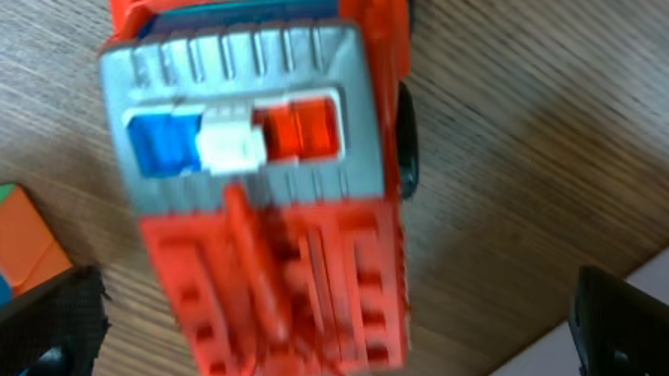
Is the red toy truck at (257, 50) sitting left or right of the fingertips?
left
